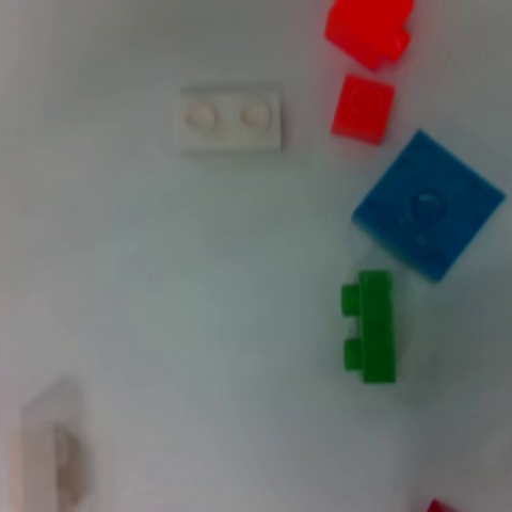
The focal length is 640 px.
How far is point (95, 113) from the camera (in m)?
0.198
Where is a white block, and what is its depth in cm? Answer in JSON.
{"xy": [214, 120], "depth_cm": 19.2}
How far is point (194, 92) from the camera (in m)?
0.199
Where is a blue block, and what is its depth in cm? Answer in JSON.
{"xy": [428, 207], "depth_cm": 18.8}
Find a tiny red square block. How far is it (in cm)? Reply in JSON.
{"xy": [364, 107], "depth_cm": 19.2}
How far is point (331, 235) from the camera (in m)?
0.196
